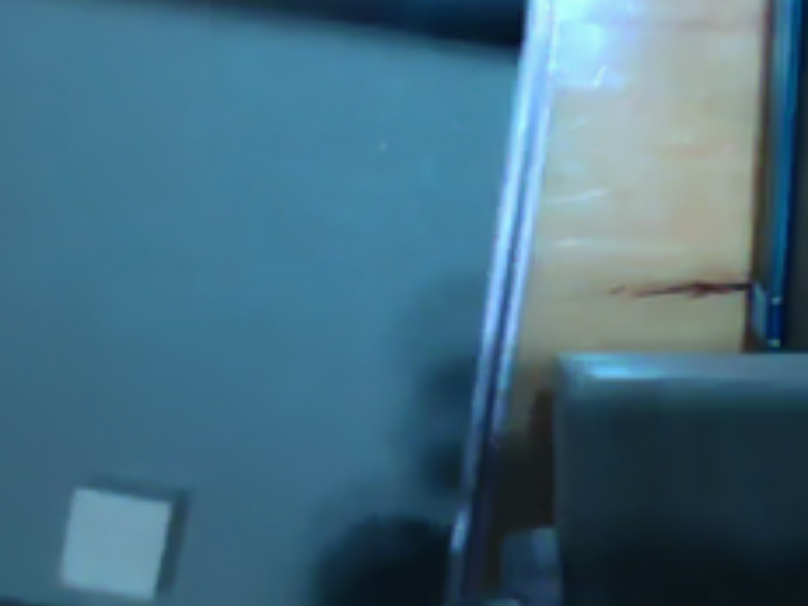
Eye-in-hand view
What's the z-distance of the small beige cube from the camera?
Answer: The depth is 32.3 cm.
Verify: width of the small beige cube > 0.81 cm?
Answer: yes
